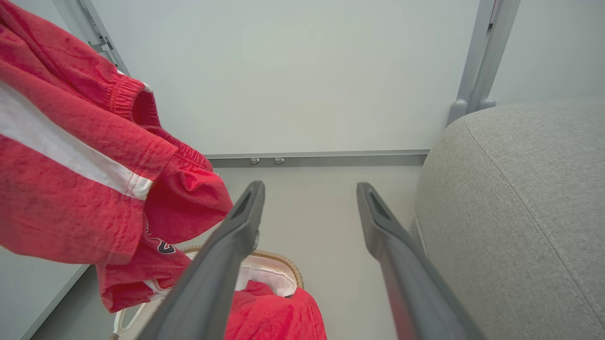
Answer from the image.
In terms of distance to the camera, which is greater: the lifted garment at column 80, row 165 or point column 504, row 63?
point column 504, row 63

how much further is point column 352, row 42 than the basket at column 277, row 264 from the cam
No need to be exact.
13 cm

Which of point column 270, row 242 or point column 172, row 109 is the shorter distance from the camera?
point column 270, row 242

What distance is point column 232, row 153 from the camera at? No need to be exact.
85 cm

